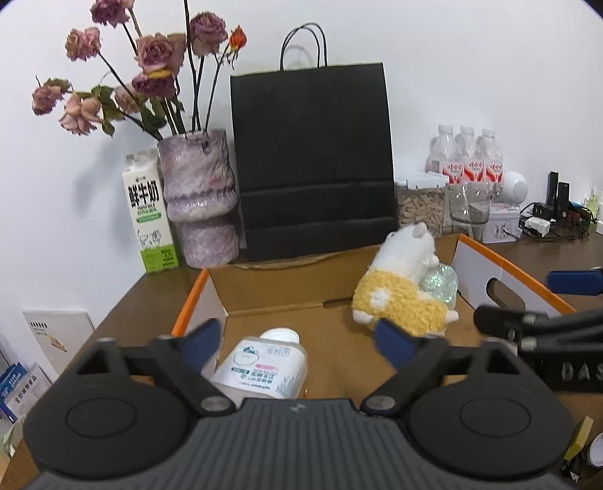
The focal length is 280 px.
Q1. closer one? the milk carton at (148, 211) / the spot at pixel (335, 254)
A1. spot at pixel (335, 254)

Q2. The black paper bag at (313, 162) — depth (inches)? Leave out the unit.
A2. 17.0

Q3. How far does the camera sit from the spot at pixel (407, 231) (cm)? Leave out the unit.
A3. 27.4

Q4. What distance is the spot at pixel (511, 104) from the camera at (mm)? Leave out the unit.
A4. 474

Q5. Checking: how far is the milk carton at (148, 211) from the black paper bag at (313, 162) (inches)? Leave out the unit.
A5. 12.2

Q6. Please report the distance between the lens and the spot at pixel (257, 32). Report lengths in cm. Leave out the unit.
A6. 43.0

